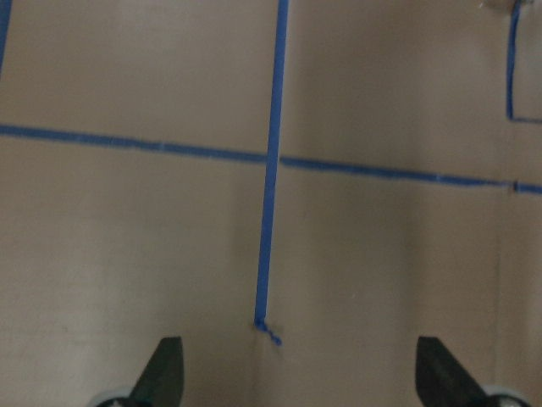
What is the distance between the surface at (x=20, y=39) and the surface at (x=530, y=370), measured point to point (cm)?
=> My estimate is 59.8 cm.
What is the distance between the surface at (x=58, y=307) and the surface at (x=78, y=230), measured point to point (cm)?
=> My estimate is 7.3 cm.
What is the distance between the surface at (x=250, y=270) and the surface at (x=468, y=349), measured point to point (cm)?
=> My estimate is 24.6 cm.
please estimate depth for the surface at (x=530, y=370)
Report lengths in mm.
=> Estimated at 421 mm.
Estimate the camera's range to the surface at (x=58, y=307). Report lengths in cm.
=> About 35.7 cm.
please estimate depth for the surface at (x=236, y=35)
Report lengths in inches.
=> About 14.2 in from the camera.
